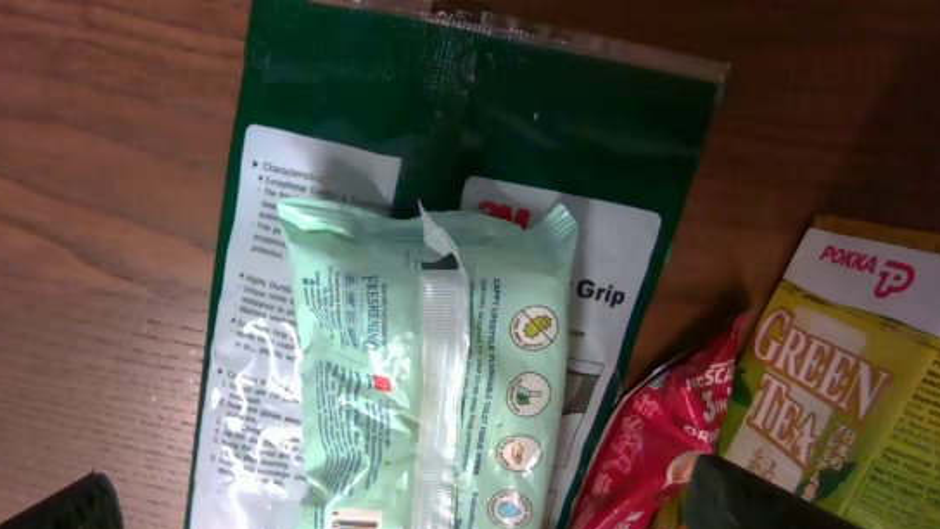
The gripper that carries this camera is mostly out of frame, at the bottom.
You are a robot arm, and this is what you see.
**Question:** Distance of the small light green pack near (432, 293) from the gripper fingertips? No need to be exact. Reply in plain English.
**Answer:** Straight-line range from the fingertips to the small light green pack near (432, 293): 6 cm.

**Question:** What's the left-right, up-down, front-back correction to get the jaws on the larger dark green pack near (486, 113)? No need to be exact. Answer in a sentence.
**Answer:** Relative to the gripper's fingertips, the larger dark green pack near (486, 113) is positioned 3 cm to the right, 6 cm up and 10 cm forward.

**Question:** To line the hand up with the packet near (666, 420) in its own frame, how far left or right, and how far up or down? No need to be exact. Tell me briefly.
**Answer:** You'd move 8 cm to the right and 3 cm down.

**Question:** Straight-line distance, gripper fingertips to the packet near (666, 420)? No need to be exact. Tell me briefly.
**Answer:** The packet near (666, 420) sits 11 cm from the gripper's fingertips.

